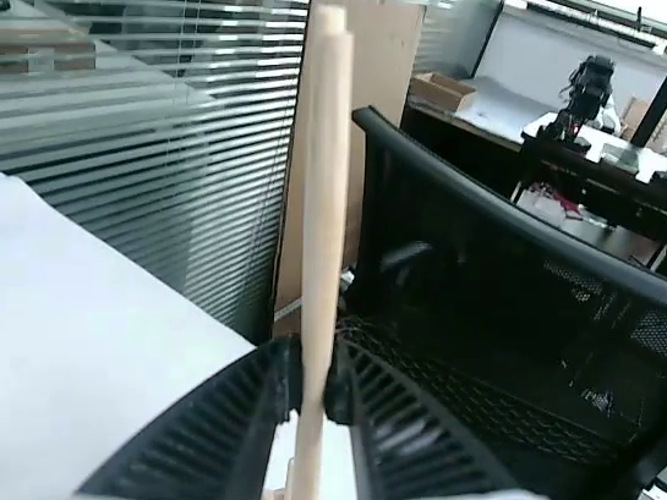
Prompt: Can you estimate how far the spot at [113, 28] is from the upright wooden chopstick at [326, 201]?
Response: 743 mm

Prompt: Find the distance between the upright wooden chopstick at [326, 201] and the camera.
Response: 120 mm

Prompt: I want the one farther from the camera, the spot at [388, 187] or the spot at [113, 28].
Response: The spot at [113, 28]

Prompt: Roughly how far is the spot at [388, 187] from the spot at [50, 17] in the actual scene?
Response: 454 mm

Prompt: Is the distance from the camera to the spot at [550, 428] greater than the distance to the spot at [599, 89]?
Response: Nope

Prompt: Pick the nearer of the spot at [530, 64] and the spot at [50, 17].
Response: The spot at [50, 17]

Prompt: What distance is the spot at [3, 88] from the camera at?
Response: 656 mm

